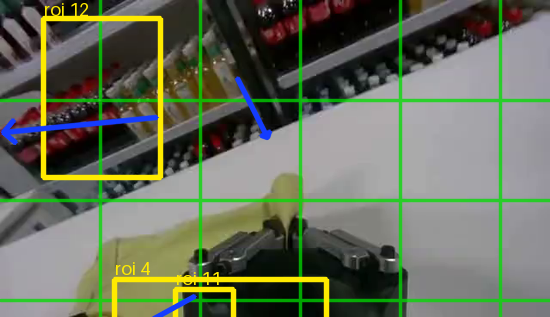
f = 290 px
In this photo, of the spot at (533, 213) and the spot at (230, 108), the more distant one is the spot at (230, 108).
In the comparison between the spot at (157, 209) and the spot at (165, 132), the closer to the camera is the spot at (157, 209).
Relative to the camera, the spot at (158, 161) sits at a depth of 1191 millimeters.
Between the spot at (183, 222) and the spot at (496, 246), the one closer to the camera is the spot at (496, 246).
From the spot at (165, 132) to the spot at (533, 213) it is 966 millimeters.
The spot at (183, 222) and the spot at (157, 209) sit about 77 millimeters from each other.
